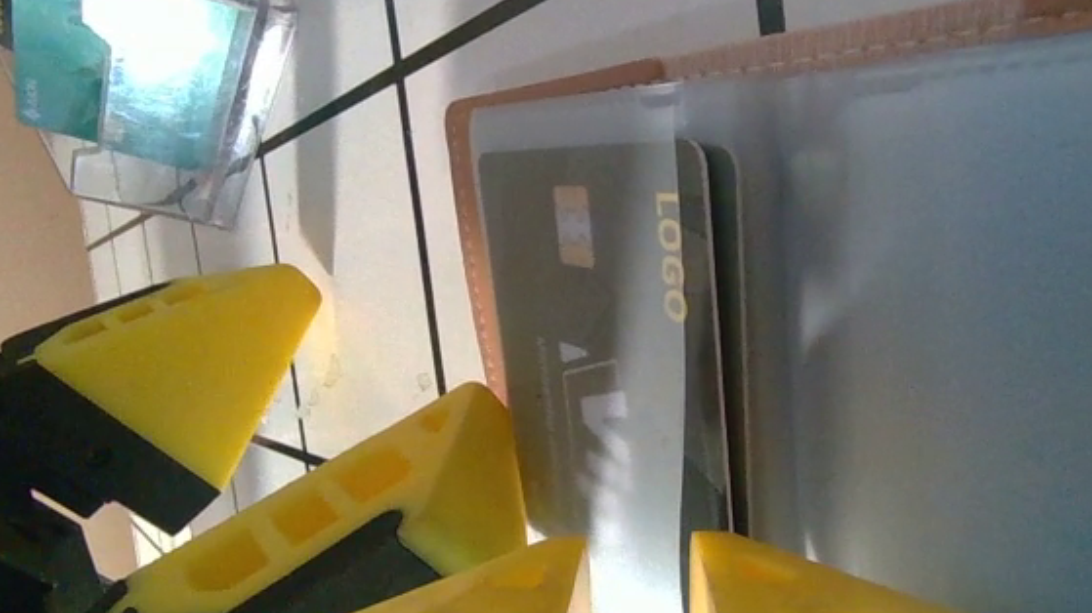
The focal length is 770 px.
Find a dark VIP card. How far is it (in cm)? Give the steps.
Pixel: (596, 229)
Edge pixels: (590, 147), (620, 544)
Size in pixels = sqrt((620 - 590)^2 + (544 - 147)^2) = 398 px
Actual size: about 6.0 cm
Depth = focal length * actual size / size in pixels = 770 * 6.0 / 398 = 11.6 cm
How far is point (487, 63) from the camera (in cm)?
14.4
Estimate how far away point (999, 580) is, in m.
0.078
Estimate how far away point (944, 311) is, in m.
0.078
